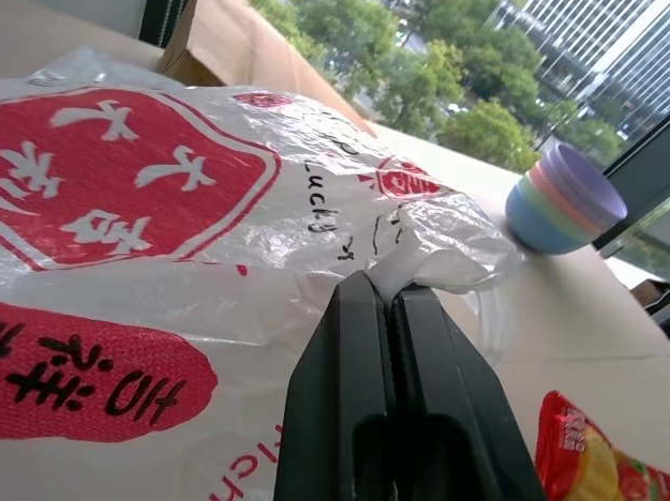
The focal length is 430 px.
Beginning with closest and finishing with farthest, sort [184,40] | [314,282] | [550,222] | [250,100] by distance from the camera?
[314,282] → [250,100] → [184,40] → [550,222]

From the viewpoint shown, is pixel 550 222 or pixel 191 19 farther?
pixel 550 222

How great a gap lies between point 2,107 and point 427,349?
0.471ft

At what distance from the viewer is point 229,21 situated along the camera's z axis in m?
0.303

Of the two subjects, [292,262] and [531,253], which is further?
[531,253]

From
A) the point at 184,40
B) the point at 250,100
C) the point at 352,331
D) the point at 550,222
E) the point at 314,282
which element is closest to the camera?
the point at 352,331

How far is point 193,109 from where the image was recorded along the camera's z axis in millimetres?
150

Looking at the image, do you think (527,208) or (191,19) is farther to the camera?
(527,208)

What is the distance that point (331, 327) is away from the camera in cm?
7.4

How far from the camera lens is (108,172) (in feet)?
0.409

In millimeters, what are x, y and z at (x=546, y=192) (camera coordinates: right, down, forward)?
(238, -66, 474)

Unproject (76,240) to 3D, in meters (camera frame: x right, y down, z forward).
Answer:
(-0.067, -0.003, 0.110)

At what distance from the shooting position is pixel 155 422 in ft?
0.297

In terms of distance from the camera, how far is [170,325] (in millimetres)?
97

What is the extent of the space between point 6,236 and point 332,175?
3.59 inches

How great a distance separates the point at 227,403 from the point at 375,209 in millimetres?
69

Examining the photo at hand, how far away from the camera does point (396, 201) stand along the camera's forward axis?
133mm

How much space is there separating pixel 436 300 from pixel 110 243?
8.5cm

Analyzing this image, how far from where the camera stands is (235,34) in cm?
30.1

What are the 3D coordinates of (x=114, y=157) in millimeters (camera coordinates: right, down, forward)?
(-67, -28, 128)

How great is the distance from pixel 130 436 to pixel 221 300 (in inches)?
1.40

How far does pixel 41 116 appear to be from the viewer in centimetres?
13.0

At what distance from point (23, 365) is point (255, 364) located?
4.7 centimetres
